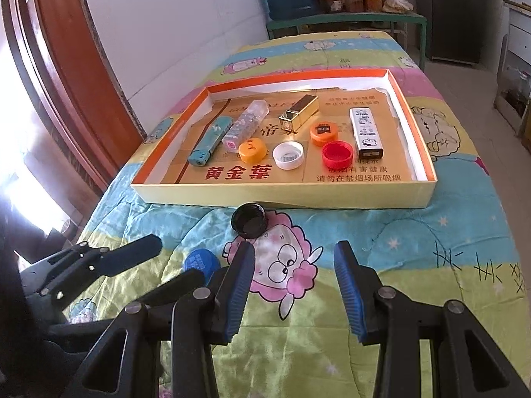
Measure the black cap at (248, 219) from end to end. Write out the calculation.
Physical size ≈ 3.1 cm
Edges: (245, 203), (252, 239)
Size in the image = √((252 - 245)² + (239 - 203)²) = 37 px
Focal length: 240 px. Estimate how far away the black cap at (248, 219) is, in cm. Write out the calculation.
Depth = focal length × physical size / size in the image = 240 × 3.1 / 37 = 20.1 cm
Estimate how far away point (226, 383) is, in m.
0.11
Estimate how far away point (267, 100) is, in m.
0.34
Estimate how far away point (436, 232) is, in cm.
16.2
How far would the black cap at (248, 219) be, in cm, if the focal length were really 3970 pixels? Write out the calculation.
Depth = focal length × physical size / size in the image = 3970 × 3.1 / 37 = 332.6 cm
